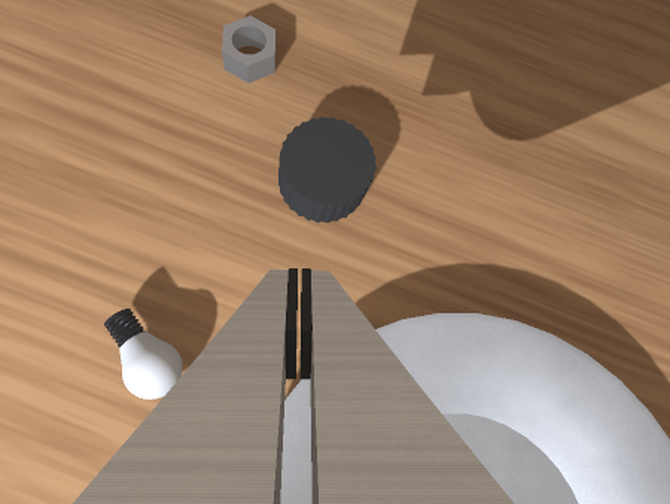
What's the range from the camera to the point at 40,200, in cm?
around 19.7 centimeters
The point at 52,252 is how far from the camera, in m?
around 0.191 meters
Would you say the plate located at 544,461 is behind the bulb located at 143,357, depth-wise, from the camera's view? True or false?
true
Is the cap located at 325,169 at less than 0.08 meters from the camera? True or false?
false
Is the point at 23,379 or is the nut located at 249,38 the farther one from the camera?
the nut located at 249,38
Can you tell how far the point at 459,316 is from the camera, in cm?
around 19.1 centimeters
